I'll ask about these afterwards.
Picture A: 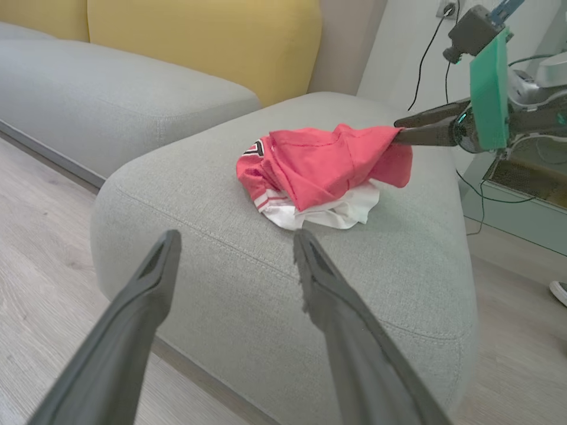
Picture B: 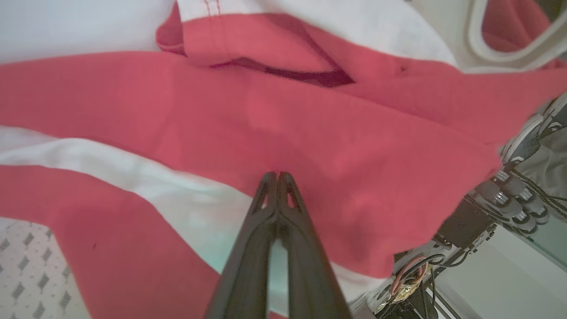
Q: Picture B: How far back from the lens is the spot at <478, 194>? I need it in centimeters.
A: 27.4 cm
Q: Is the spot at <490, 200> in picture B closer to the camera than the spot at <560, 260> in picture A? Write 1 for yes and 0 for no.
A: 1
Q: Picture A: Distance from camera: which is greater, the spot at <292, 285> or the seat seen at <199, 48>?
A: The seat seen at <199, 48>
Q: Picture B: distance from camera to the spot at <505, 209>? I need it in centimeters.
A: 25.4 cm
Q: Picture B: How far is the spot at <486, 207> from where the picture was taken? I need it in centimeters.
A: 26.5 cm
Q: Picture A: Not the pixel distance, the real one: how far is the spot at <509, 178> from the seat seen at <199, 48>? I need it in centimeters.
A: 136.8 cm
